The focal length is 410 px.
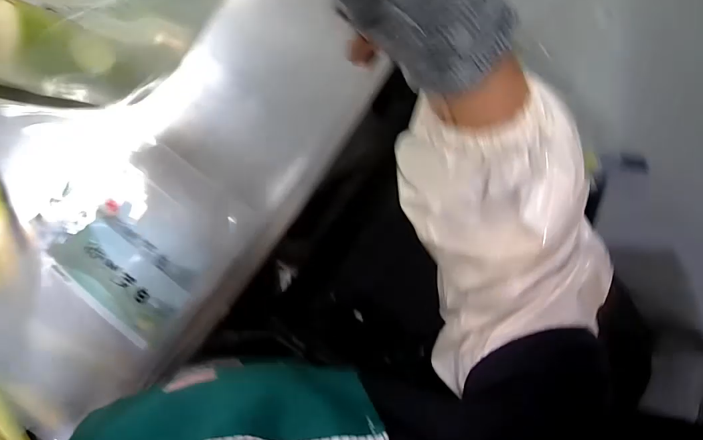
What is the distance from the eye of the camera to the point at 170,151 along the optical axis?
0.472m

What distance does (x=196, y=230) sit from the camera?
0.472 m

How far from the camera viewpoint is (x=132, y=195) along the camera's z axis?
45.5cm

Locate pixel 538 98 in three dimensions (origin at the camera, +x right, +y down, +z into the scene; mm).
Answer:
(88, -49, 168)

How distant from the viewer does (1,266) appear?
35.7 centimetres

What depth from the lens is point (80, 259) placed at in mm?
412

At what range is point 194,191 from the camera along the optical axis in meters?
0.474

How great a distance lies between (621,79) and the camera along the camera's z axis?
547 mm

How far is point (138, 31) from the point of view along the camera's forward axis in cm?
19.2

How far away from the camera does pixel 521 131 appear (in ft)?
0.552

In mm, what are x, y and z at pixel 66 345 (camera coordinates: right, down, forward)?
(-320, 164, 385)

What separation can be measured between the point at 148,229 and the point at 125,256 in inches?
1.75

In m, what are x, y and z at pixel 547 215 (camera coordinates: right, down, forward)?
(0.103, 0.002, 0.197)
